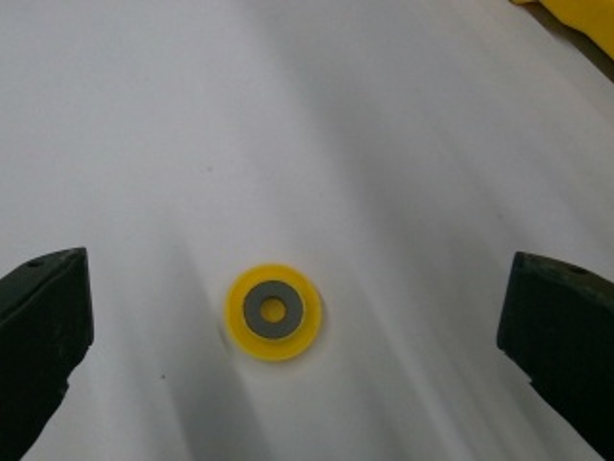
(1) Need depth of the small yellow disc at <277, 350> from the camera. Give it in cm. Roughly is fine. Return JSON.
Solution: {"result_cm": 12}
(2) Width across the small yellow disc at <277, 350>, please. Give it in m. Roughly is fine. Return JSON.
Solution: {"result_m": 0.03}
